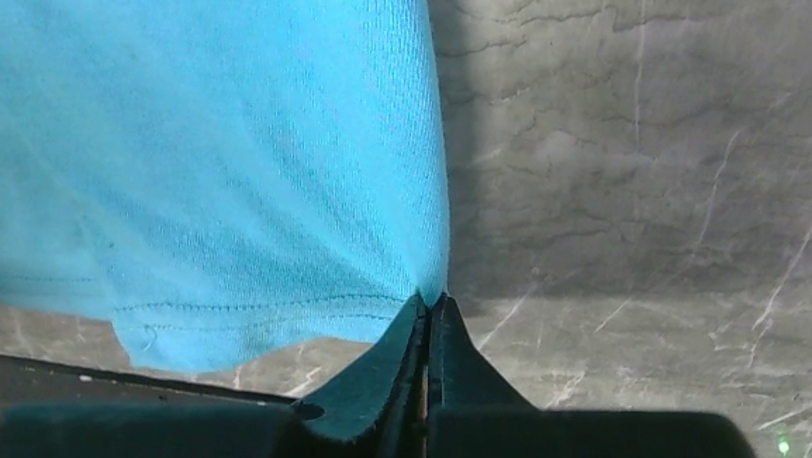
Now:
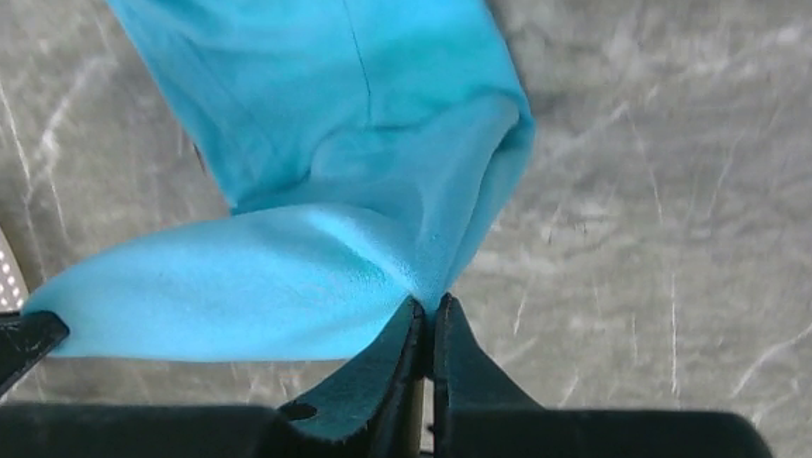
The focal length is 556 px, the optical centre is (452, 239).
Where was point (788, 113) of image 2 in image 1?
out of view
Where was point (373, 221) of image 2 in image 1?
moved
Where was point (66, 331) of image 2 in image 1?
moved
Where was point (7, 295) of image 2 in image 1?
out of view
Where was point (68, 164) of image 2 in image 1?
out of view
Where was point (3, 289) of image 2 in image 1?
out of view
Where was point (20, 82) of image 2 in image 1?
out of view
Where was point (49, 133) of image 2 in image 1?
out of view
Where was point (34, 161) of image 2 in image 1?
out of view
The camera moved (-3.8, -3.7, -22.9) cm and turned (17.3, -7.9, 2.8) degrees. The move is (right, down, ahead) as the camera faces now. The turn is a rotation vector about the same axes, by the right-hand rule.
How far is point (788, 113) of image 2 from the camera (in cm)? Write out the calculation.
In image 1: out of view, so can't triangulate
Depth ~ 25.6 cm
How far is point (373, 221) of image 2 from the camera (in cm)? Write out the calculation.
In image 1: it moved, so can't triangulate
Depth ~ 16.2 cm
